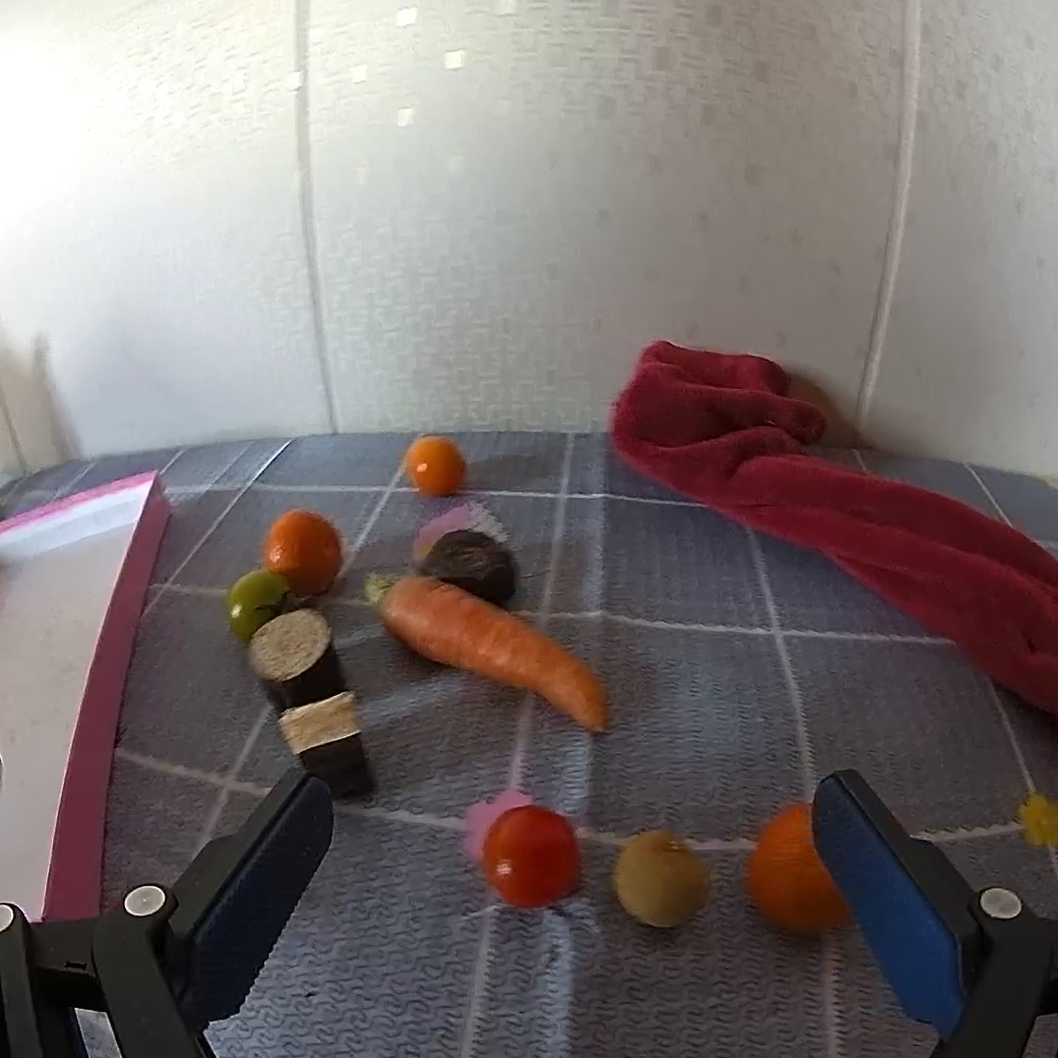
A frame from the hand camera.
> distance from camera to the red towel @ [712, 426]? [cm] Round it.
Around 31 centimeters.
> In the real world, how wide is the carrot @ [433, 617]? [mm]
Around 26 millimeters.
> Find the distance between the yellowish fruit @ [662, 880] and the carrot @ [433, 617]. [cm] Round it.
Around 13 centimeters.
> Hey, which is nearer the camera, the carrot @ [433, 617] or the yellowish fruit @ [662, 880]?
The yellowish fruit.
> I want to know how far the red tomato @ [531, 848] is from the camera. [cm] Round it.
Around 16 centimeters.
